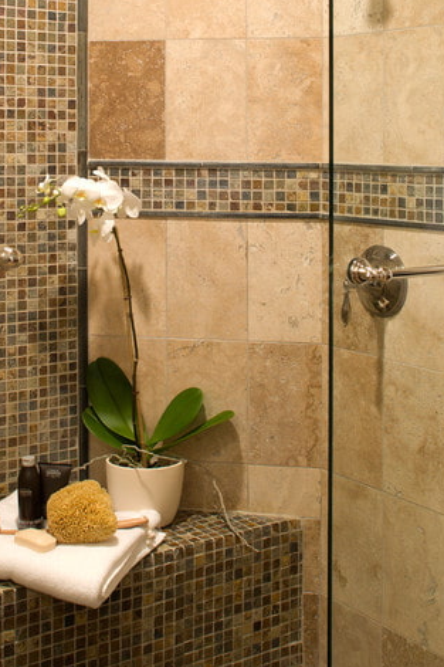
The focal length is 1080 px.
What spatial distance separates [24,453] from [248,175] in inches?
33.8

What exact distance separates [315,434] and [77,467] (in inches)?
23.4

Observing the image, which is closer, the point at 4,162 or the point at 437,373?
the point at 437,373

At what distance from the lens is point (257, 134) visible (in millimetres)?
2617

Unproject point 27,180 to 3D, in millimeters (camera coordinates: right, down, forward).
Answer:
(-461, -360, 2563)

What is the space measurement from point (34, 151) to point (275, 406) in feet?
2.78

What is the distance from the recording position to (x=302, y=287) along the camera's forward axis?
2636 mm

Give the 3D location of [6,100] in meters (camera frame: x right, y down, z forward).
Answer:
(-0.50, -0.54, 2.51)

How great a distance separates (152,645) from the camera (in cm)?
238

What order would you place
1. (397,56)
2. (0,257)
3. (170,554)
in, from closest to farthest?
(397,56) → (0,257) → (170,554)

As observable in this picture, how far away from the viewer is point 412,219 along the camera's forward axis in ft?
5.02

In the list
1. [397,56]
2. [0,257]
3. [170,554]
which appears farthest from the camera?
[170,554]

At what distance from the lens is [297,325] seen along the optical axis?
2642 mm

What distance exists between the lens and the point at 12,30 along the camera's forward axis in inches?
99.0

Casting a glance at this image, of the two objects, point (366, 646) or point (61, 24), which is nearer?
point (366, 646)

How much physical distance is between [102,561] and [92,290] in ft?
2.46

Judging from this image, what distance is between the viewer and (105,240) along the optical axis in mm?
2637

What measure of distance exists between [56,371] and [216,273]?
0.46 m

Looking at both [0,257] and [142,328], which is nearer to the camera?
[0,257]

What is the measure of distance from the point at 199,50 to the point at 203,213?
1.26 ft

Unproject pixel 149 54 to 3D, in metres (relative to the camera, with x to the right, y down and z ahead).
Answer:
(-0.17, -0.66, 2.61)

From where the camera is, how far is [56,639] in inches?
87.4

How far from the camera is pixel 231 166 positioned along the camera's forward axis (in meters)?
2.62
